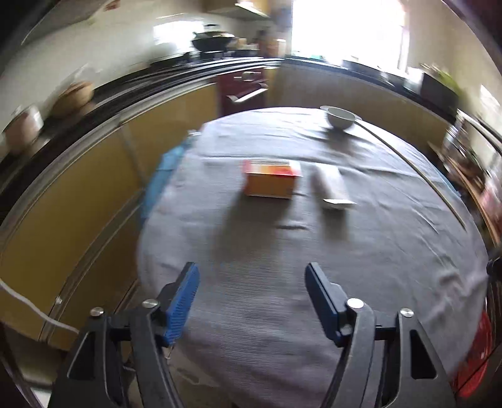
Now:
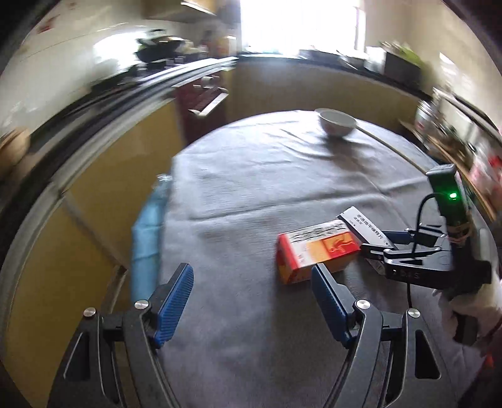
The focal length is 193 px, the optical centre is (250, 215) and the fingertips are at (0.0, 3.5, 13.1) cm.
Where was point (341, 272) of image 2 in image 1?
[288, 199]
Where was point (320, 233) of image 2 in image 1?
[272, 163]
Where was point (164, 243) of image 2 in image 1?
[179, 164]
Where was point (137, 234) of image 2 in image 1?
[164, 158]
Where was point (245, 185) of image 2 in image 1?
[246, 144]
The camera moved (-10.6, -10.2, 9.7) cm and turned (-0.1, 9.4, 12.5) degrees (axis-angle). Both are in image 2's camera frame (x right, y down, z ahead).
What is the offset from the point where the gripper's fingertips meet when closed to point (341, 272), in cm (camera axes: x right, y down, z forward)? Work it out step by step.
Match in image 1: (288, 199)
Lens distortion: too large to triangulate
Depth ≈ 21.5 cm
Right of the camera ≈ 11.3 cm
Down from the camera ≈ 7.1 cm
Offset = (right, down, depth) - fingertips = (11.3, 7.1, 21.5) - (0.0, 3.5, 13.1) = (11.3, 3.6, 8.4) cm
If I closed now, would that point be between the fingertips? no
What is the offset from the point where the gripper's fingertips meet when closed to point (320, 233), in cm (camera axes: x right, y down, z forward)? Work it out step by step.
Match in image 1: (272, 163)
Lens distortion: small
With the camera's turn undone = (272, 163) rotated by (0.1, -9.4, -12.5) degrees = (229, 163)
Parallax in x = 229 - 320 = -91 px
Pixels from centre = 229 - 250 = -21 px
Depth = (focal length · move right - pixels from centre · move ahead) / parallax = (193 · (-10.6) - (-21) · 9.7) / (-91) = (-2045.8 - (-203.7)) / (-91) = -1842.1 / (-91) = 20.2 cm
Right of the camera ≈ 7.7 cm
Down from the camera ≈ 2.0 cm
Offset = (right, down, depth) - fingertips = (7.7, 2.0, 20.2) - (0.0, 3.5, 13.1) = (7.7, -1.5, 7.1) cm
If I closed now, would that point be between the fingertips? no
